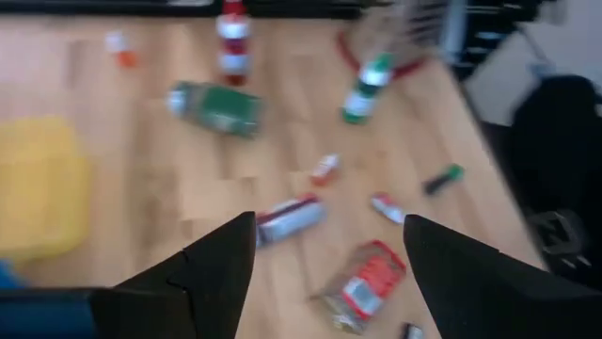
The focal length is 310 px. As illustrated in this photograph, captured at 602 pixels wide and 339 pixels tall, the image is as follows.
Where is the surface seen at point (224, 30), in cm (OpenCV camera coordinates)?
(-9.4, -16.8, 35.8)

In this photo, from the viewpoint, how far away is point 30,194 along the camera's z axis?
322 mm

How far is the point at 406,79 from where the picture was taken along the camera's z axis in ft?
1.64

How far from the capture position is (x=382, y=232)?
14.92 inches

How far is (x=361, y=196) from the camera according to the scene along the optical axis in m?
0.40

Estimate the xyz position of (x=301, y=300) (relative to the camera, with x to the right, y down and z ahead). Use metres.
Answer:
(-0.003, 0.138, 0.328)

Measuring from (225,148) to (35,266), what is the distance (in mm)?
224

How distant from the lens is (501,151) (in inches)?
18.90

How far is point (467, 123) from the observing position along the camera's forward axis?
0.48 meters

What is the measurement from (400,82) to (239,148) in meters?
0.28

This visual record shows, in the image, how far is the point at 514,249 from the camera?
15.91 inches

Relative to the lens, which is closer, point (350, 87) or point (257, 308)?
point (257, 308)

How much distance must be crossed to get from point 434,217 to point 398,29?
0.27 metres

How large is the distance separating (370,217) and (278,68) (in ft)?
0.84

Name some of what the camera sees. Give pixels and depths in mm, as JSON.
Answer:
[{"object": "brown bottle", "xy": [365, 286], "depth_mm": 280}, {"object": "standing green-capped bottle", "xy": [362, 89], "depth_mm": 383}]

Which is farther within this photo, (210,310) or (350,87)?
(350,87)

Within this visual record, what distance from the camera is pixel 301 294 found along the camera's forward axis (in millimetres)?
331

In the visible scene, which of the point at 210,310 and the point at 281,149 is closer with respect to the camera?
the point at 210,310
